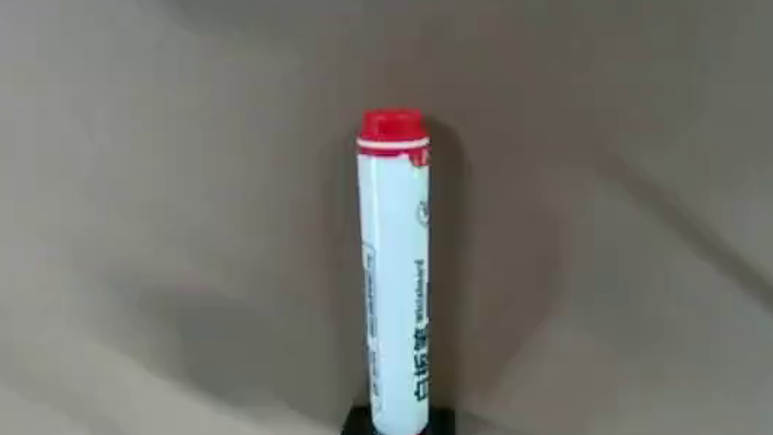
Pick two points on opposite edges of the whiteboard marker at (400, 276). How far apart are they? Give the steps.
Physical size ≈ 1.3 cm
Edge pixels: (363, 276), (427, 276)
Size in the image = 427 - 363 = 64 px
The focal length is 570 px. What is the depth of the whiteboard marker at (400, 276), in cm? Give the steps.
Distance from the camera = focal length · physical size / size in the image = 570 · 1.3 / 64 = 11.6 cm
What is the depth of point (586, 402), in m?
0.148
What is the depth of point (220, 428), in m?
0.153
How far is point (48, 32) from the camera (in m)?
0.119
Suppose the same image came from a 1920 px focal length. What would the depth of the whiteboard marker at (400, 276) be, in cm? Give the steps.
Distance from the camera = focal length · physical size / size in the image = 1920 · 1.3 / 64 = 39.0 cm
